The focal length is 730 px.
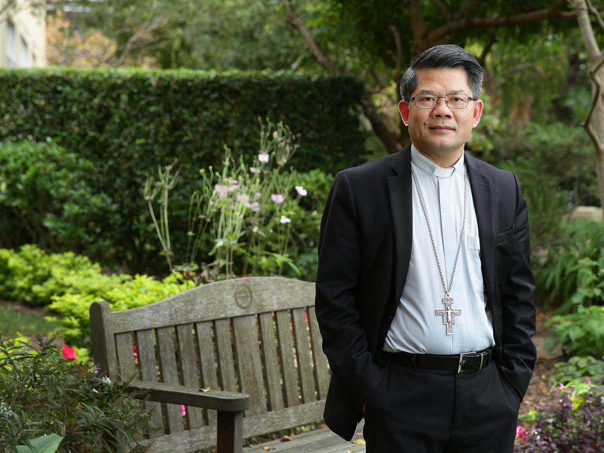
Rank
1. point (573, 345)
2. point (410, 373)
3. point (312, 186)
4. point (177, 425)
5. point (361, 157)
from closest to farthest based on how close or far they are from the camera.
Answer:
point (410, 373) → point (177, 425) → point (573, 345) → point (312, 186) → point (361, 157)

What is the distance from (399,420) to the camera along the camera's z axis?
2.22 metres

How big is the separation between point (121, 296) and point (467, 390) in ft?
10.6

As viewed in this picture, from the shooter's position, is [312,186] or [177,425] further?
[312,186]

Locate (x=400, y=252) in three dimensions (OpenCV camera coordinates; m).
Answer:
(0.31, 0.08, 2.26)

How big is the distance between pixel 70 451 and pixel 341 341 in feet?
3.73

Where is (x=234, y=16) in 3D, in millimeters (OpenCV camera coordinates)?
(-1530, -4750, 16500)

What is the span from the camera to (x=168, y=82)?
30.2 ft

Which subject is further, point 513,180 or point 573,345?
point 573,345

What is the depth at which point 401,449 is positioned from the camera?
223cm

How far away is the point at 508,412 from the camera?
2.32m

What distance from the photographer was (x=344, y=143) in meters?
9.20

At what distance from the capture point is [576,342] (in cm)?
602

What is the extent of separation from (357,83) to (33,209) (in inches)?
171

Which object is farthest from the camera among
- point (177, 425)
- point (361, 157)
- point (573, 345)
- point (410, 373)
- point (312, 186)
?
point (361, 157)

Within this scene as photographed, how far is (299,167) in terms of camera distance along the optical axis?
8805mm

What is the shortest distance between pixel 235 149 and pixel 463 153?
6.53 meters

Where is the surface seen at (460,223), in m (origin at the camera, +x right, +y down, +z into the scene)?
(0.51, -0.01, 2.34)

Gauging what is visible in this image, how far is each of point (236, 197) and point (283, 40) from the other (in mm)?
8140

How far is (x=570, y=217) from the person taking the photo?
520 inches

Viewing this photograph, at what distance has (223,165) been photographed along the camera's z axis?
9117 millimetres

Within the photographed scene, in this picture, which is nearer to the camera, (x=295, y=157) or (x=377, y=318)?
(x=377, y=318)

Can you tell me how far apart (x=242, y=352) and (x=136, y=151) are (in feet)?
20.4
